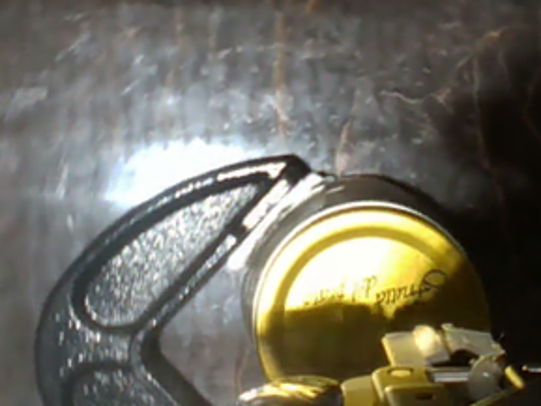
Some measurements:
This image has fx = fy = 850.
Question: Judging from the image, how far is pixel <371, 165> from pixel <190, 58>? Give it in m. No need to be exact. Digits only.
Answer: 0.09

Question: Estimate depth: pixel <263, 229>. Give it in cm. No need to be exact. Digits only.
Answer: 32

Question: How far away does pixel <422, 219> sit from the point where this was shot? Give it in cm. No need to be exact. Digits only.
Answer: 26

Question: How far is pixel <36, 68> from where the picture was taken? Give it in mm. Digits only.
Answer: 346

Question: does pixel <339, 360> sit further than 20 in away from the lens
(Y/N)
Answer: N

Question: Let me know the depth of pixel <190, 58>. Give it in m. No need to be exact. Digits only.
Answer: 0.34

